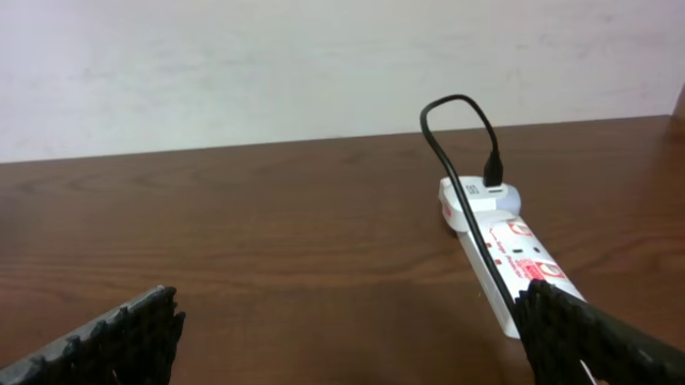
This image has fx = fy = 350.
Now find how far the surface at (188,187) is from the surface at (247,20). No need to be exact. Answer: About 27 cm
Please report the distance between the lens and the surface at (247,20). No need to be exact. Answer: About 53 cm
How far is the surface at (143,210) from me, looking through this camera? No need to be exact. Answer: About 46 cm
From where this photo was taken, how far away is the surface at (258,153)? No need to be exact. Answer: About 59 cm
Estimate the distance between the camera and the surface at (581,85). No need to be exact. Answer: About 59 cm
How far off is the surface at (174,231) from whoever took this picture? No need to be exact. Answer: About 41 cm
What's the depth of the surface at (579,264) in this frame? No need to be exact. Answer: About 32 cm
